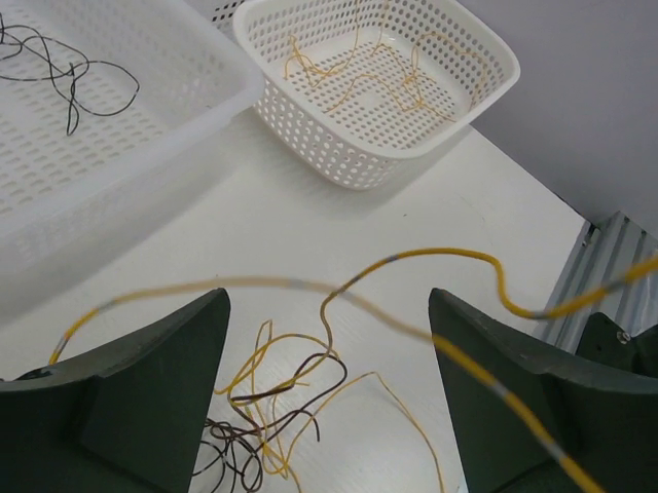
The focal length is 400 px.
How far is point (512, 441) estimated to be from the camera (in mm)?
81

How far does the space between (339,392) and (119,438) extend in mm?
263

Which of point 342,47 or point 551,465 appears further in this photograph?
point 342,47

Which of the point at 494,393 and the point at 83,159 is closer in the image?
the point at 494,393

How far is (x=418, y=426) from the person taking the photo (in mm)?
329

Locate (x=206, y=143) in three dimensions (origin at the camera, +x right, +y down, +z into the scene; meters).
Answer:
(-0.124, -0.109, 0.400)

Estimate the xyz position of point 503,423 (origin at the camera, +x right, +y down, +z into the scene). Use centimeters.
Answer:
(3.7, 3.6, 8.5)

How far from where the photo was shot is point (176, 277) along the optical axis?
32.5 cm

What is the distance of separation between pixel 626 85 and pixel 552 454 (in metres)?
0.593

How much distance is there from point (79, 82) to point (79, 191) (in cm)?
22.5

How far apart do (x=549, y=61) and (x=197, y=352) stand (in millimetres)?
599

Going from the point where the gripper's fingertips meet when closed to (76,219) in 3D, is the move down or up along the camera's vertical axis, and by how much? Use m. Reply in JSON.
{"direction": "up", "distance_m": 0.040}

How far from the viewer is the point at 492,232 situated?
0.472 meters

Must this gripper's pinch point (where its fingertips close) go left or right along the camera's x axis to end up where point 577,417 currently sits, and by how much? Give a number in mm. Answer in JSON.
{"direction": "right", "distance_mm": 39}

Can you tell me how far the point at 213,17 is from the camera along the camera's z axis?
39.8cm

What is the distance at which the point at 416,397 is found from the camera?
13.43 inches

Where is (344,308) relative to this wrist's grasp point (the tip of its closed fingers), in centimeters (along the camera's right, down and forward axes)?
(1.4, 3.3, 21.1)

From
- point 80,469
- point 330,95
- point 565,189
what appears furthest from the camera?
point 565,189

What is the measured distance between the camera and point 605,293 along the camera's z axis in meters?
0.484

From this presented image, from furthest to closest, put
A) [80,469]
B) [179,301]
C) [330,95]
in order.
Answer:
[330,95], [179,301], [80,469]

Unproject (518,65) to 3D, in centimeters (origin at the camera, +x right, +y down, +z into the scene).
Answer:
(24.4, -24.4, 51.9)

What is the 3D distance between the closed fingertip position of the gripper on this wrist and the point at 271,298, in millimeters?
201

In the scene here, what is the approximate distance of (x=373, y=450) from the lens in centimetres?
30.8

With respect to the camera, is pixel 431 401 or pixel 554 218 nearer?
pixel 431 401

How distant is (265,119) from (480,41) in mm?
338

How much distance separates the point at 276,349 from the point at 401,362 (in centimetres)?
11.1

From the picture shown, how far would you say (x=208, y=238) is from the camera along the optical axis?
35.1cm
